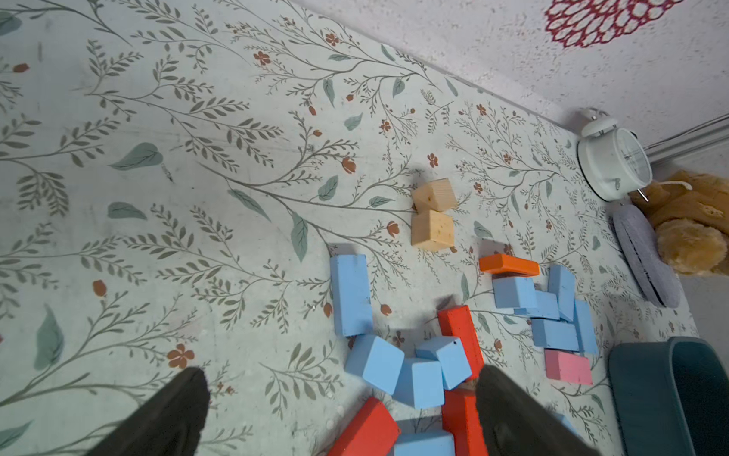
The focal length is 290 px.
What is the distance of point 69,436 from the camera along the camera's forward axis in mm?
152

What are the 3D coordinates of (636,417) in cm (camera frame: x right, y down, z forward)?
(33.0, 21.5, 38.0)

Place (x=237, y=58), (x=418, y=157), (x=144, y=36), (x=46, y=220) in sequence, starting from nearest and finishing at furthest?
1. (x=46, y=220)
2. (x=144, y=36)
3. (x=237, y=58)
4. (x=418, y=157)

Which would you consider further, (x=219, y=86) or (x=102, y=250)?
(x=219, y=86)

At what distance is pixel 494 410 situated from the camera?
85mm

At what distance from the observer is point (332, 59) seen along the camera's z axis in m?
0.319

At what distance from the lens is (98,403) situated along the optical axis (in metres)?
0.161

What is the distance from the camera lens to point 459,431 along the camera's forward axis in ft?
0.825

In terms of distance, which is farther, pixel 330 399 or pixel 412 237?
pixel 412 237

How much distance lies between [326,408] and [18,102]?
0.948 ft

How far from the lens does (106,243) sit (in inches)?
7.09

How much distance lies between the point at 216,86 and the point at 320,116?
0.317 feet

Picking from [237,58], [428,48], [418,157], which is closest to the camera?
[237,58]

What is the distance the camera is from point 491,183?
0.401 meters

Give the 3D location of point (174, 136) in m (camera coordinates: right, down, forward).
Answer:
(-0.150, -0.068, 0.217)

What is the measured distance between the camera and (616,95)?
532 millimetres

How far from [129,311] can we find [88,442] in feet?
0.217

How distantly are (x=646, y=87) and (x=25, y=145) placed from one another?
0.800m

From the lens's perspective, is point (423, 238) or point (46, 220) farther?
point (423, 238)

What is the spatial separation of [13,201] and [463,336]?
13.83 inches

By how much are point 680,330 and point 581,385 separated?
330 mm

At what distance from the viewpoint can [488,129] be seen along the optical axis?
17.19 inches

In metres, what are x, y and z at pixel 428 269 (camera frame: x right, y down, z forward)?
(0.065, 0.040, 0.308)
